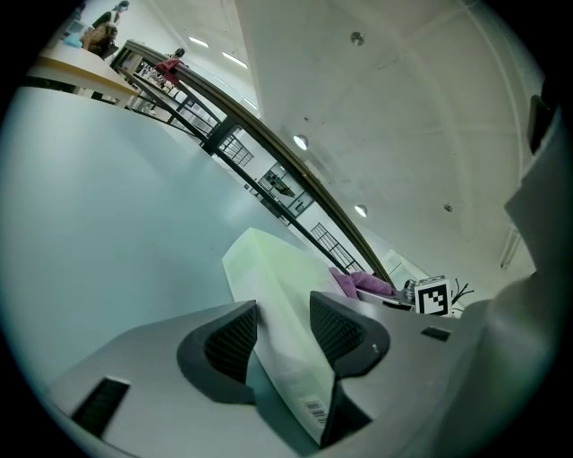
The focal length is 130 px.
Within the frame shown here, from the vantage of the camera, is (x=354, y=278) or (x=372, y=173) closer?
(x=354, y=278)

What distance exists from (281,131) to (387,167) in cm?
455.7

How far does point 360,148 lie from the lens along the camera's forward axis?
3273 mm

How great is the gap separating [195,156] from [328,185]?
6.487 meters

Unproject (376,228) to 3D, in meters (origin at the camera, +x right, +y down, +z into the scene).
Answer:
(3.628, -0.020, 4.896)

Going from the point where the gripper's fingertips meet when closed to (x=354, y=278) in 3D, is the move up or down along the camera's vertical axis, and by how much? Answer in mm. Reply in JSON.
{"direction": "down", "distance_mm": 57}

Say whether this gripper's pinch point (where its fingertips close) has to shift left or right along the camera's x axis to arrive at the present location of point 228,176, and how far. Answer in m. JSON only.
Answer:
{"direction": "left", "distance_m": 0.242}

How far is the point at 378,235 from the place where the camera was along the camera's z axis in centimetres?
474.9

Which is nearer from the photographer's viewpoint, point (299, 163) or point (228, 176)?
point (228, 176)

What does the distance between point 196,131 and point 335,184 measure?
6.191 m

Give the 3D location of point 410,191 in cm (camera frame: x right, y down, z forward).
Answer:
(339.8, -102.6, 288.1)

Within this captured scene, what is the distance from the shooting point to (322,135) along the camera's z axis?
3925 mm

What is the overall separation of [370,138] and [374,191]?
6.663 ft

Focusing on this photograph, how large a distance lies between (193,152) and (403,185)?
4488mm

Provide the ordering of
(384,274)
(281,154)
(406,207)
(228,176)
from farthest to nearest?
(406,207) > (384,274) > (281,154) > (228,176)

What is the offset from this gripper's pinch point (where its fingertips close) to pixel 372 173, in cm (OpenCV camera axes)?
(265.6, -181.2, 354.1)

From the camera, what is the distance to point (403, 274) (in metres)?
3.974

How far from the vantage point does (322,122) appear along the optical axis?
3.402 meters

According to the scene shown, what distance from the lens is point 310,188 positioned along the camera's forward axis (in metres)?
0.672

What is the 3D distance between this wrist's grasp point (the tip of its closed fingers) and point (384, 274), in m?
1.224

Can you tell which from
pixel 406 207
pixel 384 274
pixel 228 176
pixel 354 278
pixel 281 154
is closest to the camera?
pixel 354 278

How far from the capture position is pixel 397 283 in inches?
157.01

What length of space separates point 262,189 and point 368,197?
5.295 metres

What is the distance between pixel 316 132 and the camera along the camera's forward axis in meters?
4.005

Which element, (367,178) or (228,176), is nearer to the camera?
(228,176)

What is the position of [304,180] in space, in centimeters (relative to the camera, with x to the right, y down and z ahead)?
(9.0, -24.6, 65.2)

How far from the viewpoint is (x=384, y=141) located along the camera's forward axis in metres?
2.474
